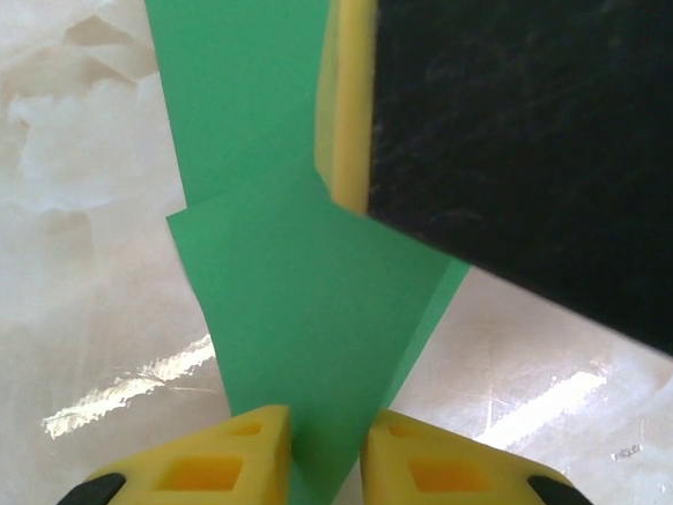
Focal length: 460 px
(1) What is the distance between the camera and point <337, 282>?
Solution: 108 millimetres
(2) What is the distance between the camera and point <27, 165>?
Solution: 103 millimetres
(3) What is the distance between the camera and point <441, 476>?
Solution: 72 millimetres
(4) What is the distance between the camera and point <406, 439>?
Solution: 75 millimetres
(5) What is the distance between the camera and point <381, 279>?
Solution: 109 millimetres
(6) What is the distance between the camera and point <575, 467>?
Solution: 110 millimetres
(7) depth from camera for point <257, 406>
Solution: 102 millimetres
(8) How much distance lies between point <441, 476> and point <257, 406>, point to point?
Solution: 46 millimetres
